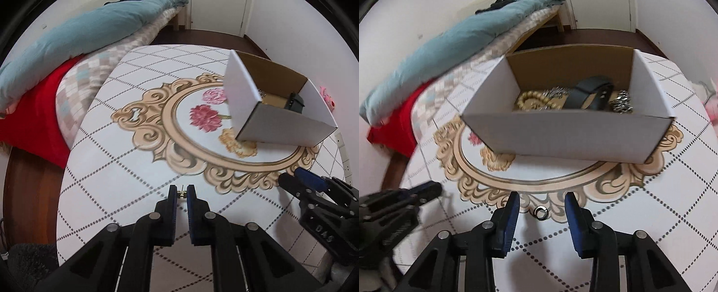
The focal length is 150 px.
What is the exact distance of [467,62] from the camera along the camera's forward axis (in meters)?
0.42

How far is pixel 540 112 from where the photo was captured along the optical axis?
10.2cm

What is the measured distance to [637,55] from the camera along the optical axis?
12.2 cm

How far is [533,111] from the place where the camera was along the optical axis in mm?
104

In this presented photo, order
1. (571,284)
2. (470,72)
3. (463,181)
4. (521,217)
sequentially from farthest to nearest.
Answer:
1. (470,72)
2. (463,181)
3. (521,217)
4. (571,284)

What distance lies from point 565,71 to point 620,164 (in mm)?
138

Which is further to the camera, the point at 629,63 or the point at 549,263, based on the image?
the point at 629,63

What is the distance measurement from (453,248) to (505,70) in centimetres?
20.4

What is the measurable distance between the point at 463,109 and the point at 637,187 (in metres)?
0.18

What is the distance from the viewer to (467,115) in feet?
0.41

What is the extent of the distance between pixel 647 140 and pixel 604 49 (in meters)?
0.12

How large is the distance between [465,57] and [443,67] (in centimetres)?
9.0

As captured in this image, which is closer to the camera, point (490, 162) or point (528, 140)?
point (528, 140)

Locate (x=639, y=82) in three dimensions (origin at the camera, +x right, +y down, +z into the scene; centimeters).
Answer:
(11.0, -7.4, 12.9)

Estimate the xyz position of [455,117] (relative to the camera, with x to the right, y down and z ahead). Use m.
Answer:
(-0.161, -0.058, 0.261)

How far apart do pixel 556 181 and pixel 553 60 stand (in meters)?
0.15

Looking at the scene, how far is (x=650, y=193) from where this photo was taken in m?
0.11

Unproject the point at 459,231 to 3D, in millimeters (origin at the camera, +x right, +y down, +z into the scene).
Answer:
(-94, 97, 139)

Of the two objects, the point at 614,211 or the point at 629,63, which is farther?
the point at 629,63

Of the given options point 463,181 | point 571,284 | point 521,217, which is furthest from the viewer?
point 463,181

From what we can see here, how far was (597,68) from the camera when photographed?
0.17 metres

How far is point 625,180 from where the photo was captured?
0.410ft

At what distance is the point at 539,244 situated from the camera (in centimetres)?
11.5
